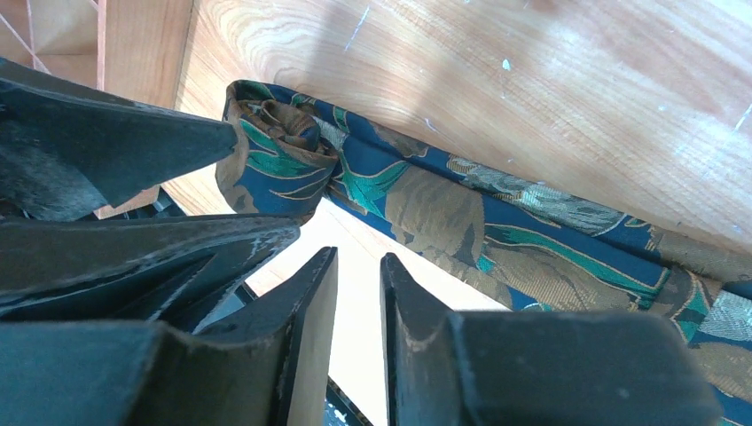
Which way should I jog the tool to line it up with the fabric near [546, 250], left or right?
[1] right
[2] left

1

